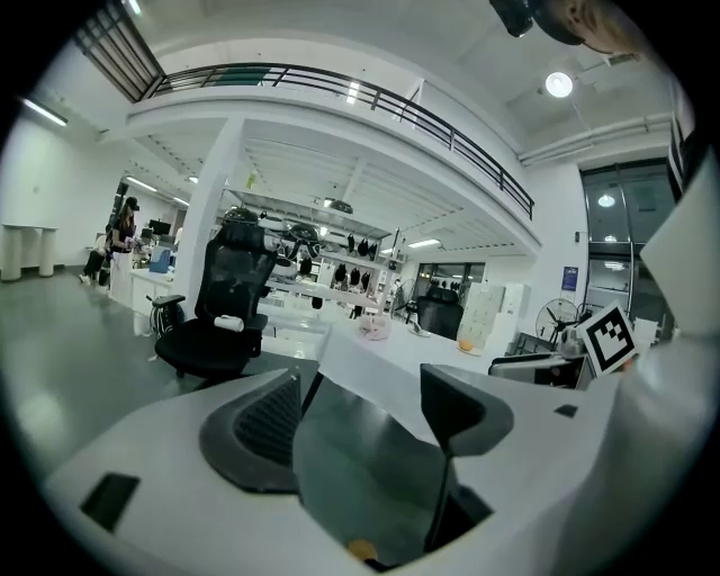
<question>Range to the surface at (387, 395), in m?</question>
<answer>0.527m</answer>
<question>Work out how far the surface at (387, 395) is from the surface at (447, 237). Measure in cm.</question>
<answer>435.4cm</answer>
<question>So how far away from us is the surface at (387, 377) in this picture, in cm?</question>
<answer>54.4cm</answer>
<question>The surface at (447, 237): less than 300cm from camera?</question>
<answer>No</answer>
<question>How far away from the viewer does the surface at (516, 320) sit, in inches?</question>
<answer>99.8in</answer>
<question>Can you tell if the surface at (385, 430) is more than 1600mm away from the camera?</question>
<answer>No</answer>
